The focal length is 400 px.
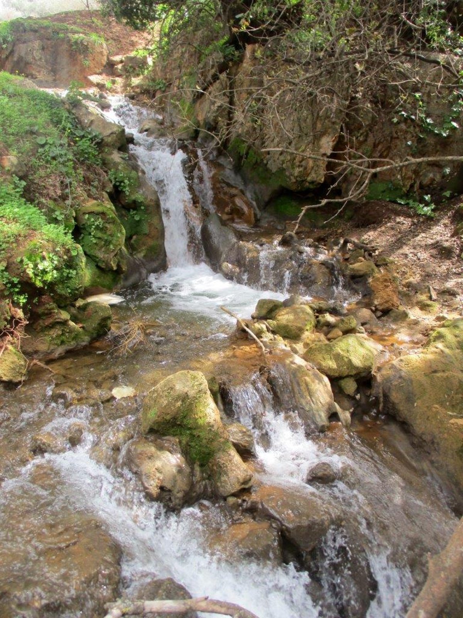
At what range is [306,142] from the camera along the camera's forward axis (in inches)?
363

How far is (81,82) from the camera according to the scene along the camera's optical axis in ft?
43.1

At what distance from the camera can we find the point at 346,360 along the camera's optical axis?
5156 millimetres

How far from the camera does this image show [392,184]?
940 cm

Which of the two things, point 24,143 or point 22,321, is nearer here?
point 22,321

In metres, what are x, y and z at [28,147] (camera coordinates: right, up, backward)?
(-3.66, 2.91, -7.23)

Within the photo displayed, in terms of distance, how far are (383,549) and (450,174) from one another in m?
8.35

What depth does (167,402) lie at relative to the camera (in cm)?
394

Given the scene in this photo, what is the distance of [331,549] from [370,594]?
1.40ft

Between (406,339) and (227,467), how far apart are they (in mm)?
3682

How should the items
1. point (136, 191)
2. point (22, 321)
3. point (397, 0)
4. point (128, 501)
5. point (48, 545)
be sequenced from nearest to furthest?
point (48, 545)
point (128, 501)
point (22, 321)
point (397, 0)
point (136, 191)

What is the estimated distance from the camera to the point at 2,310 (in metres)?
5.12

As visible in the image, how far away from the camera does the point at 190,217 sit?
33.0 ft

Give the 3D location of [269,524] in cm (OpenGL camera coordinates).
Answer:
(32, -183, -341)

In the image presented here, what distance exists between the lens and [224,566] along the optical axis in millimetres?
3182

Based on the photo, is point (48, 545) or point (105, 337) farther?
point (105, 337)

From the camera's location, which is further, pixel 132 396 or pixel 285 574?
pixel 132 396

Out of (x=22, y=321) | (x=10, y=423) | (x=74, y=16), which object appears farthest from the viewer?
(x=74, y=16)

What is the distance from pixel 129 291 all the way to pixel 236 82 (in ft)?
20.0

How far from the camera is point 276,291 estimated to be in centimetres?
824

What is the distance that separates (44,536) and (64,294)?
3.52 metres

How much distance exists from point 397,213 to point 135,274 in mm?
6110

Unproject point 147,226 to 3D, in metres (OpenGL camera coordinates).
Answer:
(-1.87, 1.83, -8.92)
